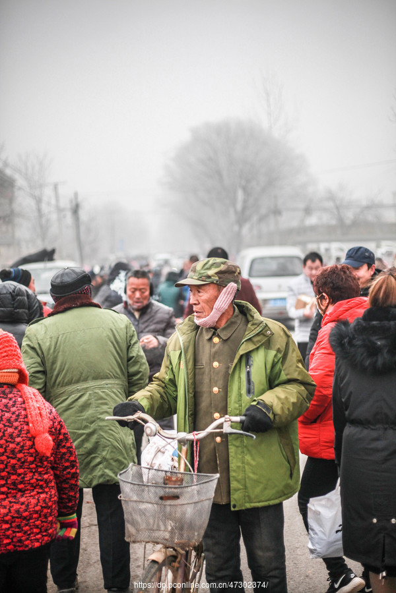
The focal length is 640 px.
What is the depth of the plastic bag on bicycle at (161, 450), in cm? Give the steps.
Endpoints: (141, 453), (177, 453)
Actual span ~ 18.2 cm
Span in the image = 177 - 141 = 36 px
Distance from the camera = focal length * actual span / span in the image = 640 * 18.2 / 36 = 323.6 cm
